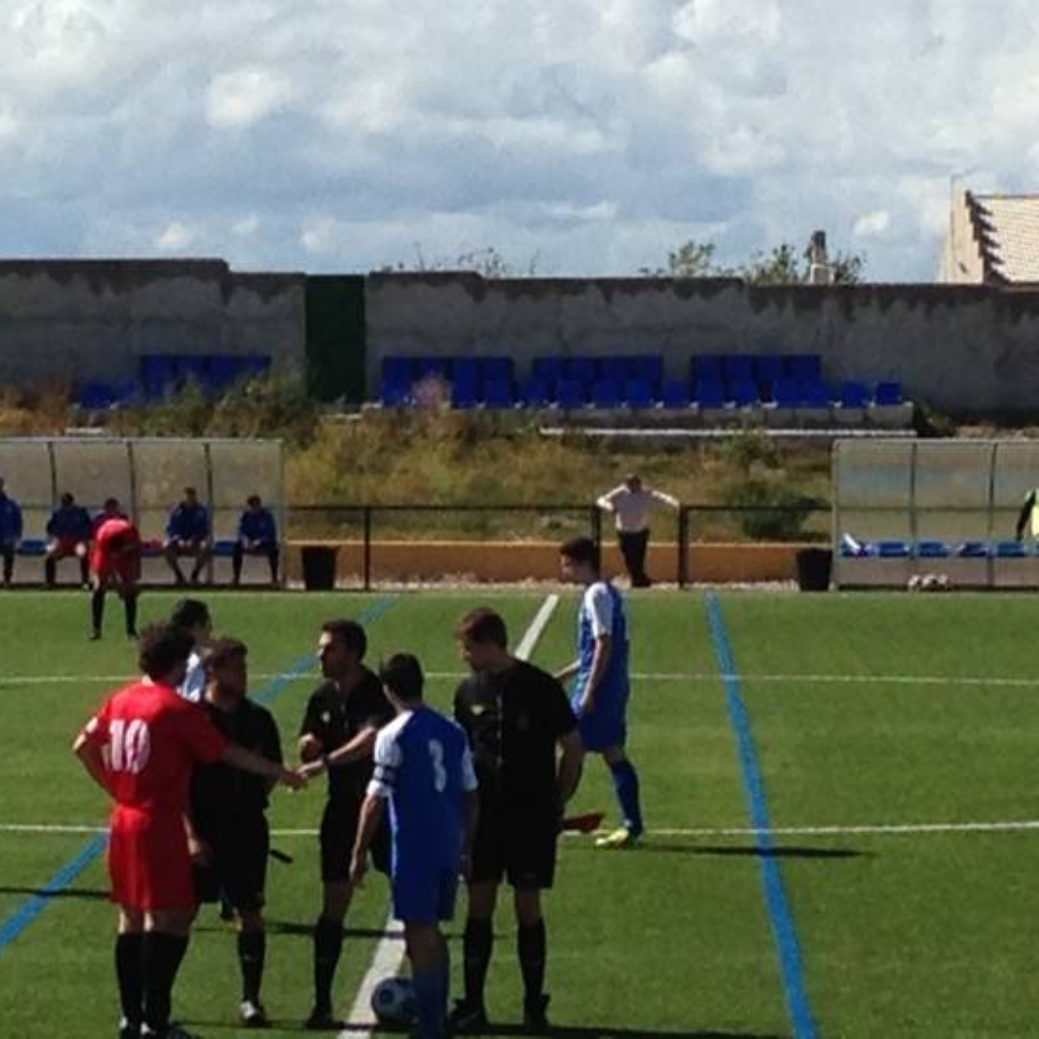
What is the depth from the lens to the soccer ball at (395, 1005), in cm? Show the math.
Opposite edges: (393, 975), (393, 1029)
Actual size across the view ≈ 22.0 cm
Size in the image = 1029 − 975 = 54 px
Focal length ≈ 3110 px
Distance from the camera = focal length × actual size ÷ size in the image = 3110 × 22.0 ÷ 54 = 1267.0 cm
